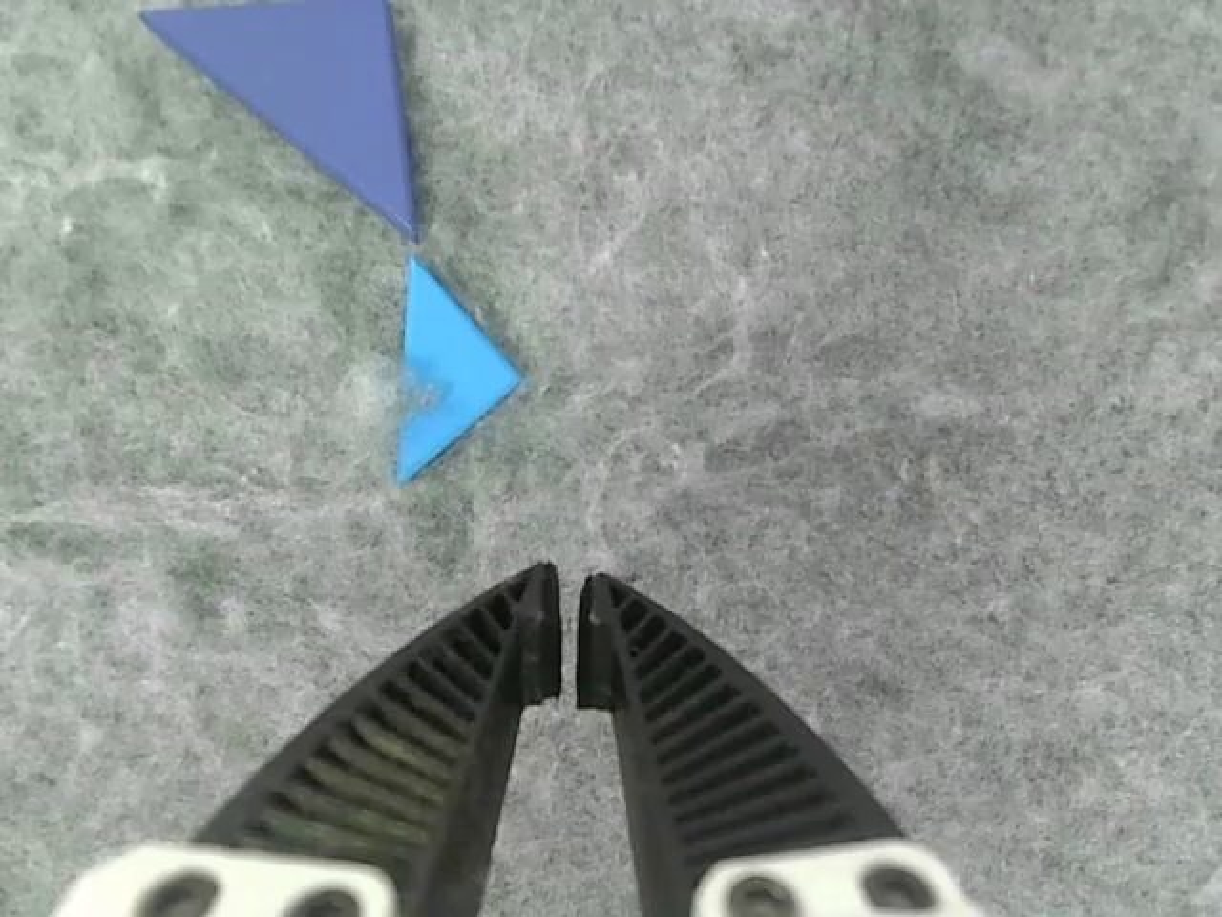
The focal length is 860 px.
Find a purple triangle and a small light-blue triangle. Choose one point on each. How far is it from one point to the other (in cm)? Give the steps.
Purple triangle: pixel (304, 88), depth: about 17.5 cm
Small light-blue triangle: pixel (447, 375), depth: about 18.2 cm
Gap across the image: about 6.3 cm
Depth gap = 18.2 - 17.5 = 0.7 cm
Total distance = sqrt(gap across the image^2 + depth gap^2) = sqrt(6.3^2 + 0.7^2) = 6.3 cm
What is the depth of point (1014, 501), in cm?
20.2
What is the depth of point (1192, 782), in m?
0.21
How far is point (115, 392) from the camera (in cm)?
18.1
